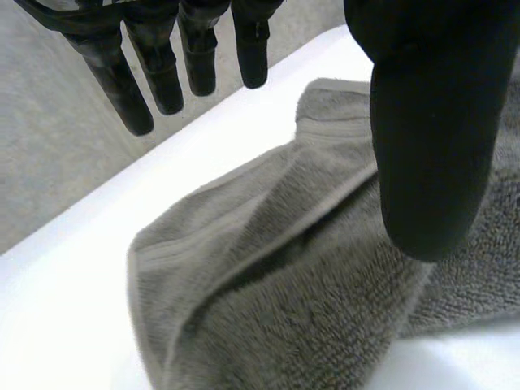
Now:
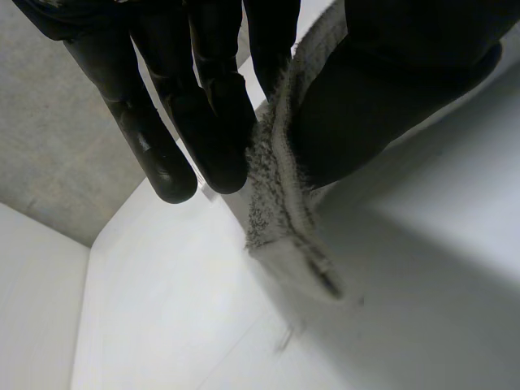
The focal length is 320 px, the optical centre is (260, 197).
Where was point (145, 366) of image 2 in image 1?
out of view
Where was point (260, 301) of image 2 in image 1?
out of view
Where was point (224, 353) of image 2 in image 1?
out of view
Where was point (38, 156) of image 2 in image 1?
out of view
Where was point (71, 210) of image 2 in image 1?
out of view
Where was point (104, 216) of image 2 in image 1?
out of view
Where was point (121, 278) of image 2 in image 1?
out of view
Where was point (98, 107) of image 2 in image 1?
out of view
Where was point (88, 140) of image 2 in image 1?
out of view
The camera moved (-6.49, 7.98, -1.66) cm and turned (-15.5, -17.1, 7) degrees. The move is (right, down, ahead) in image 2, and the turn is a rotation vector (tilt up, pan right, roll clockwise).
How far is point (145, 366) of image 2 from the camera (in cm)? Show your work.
In image 1: out of view, so can't triangulate
Depth ≈ 29.7 cm
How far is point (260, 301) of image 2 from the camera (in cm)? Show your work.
In image 1: out of view, so can't triangulate
Depth ≈ 24.0 cm
